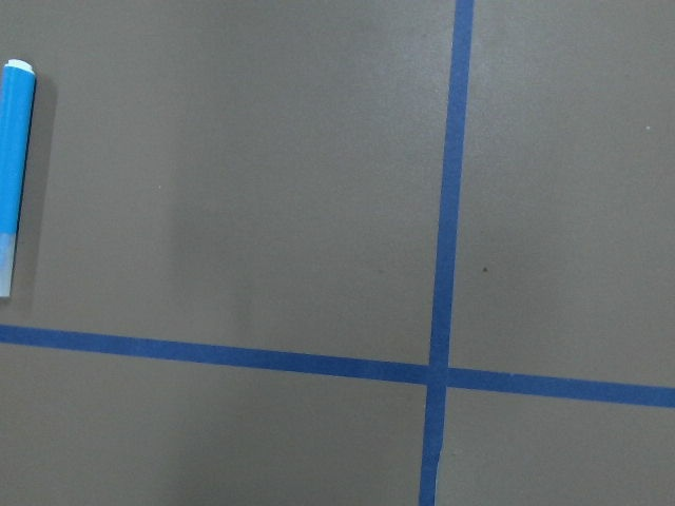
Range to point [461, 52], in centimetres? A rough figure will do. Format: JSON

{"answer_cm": 27}

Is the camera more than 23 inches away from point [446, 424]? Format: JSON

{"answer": false}

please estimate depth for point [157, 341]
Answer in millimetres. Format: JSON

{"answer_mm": 267}

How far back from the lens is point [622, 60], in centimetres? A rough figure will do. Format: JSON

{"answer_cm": 26}

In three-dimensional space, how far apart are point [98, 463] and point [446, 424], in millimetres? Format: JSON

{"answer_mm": 188}

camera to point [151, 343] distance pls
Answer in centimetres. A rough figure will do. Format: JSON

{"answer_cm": 27}

